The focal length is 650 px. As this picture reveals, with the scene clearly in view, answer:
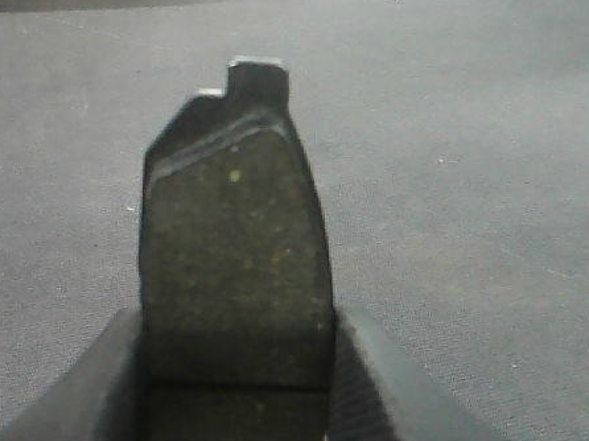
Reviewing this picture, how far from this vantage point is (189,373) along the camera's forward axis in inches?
4.57

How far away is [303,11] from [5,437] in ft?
2.727

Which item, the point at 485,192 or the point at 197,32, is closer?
the point at 485,192

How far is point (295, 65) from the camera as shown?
71.9cm

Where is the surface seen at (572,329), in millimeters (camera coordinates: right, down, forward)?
(177, 69, 440)

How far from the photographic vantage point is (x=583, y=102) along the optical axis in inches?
27.55

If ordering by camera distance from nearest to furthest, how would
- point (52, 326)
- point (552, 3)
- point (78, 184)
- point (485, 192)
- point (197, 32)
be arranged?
1. point (52, 326)
2. point (78, 184)
3. point (485, 192)
4. point (197, 32)
5. point (552, 3)

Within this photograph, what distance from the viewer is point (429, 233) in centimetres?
50.4

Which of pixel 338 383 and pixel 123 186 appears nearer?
pixel 338 383

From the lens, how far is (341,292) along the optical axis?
44.2 centimetres

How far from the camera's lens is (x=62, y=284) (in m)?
0.427

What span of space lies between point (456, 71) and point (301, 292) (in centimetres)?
67.2

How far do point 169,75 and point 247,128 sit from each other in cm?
60.3

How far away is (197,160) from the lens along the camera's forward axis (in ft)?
0.359

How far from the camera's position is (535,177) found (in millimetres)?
578

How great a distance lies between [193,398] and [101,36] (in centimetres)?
70.9

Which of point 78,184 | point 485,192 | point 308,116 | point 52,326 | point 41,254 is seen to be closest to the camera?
point 52,326

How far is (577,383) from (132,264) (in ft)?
0.945

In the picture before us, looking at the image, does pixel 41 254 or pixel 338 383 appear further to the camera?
pixel 41 254

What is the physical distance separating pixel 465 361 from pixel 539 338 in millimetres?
56

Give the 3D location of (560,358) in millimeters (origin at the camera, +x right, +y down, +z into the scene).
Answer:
(161, 84, 421)

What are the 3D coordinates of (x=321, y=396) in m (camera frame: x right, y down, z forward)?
(0.005, 0.032, 0.119)

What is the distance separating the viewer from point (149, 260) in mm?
112
